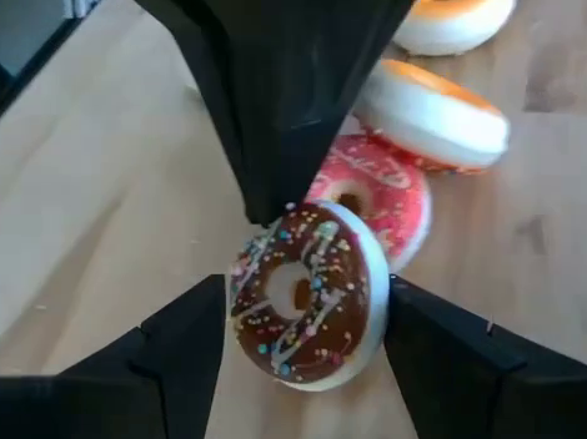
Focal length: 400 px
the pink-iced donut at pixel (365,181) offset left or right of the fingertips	right 2 centimetres
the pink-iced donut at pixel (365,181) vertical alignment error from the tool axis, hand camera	up 2 centimetres
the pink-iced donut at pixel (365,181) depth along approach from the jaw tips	3 centimetres
